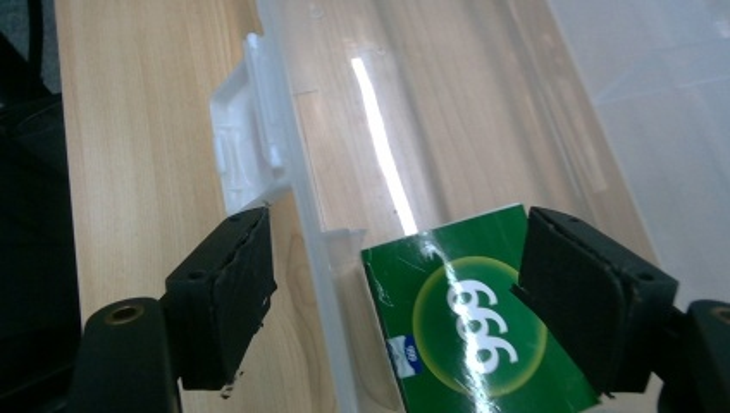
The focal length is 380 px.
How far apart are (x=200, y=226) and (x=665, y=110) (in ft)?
1.105

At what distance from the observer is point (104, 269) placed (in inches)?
8.72

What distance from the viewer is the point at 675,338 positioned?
0.208ft

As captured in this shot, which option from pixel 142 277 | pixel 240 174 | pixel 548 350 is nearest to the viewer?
pixel 548 350

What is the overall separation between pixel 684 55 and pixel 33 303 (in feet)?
1.672

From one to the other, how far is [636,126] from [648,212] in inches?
2.54

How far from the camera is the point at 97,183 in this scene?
23.5 cm

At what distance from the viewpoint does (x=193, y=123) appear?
25.0cm

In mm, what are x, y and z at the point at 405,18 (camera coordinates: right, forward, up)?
(31, 283, 143)

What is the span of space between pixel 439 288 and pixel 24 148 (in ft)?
1.181

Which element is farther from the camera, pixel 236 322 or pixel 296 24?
pixel 296 24

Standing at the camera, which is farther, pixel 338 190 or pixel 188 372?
pixel 338 190

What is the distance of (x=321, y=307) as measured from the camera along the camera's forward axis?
8.81 inches

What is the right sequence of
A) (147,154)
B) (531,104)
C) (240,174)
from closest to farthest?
(240,174) < (147,154) < (531,104)

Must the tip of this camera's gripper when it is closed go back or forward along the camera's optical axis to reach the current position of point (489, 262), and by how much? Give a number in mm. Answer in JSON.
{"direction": "forward", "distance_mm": 44}

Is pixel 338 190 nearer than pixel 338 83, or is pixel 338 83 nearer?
pixel 338 190

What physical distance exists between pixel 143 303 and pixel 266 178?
0.100m

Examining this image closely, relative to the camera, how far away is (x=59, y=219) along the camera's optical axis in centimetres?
28.1

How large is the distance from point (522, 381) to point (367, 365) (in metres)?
0.095

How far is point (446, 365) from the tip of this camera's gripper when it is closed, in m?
0.070

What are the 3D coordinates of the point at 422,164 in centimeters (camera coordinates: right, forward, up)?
(3.9, 25.2, 2.8)

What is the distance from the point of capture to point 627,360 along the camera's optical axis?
2.66 inches

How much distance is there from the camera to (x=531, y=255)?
0.095 meters

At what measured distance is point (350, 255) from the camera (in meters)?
0.233

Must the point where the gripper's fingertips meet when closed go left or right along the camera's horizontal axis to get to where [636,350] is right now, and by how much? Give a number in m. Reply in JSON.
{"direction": "right", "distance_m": 0.040}

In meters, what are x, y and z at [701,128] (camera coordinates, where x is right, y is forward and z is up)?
(0.247, 0.272, 0.057)

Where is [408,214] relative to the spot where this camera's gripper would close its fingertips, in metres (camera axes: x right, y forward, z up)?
(0.020, 0.129, 0.001)
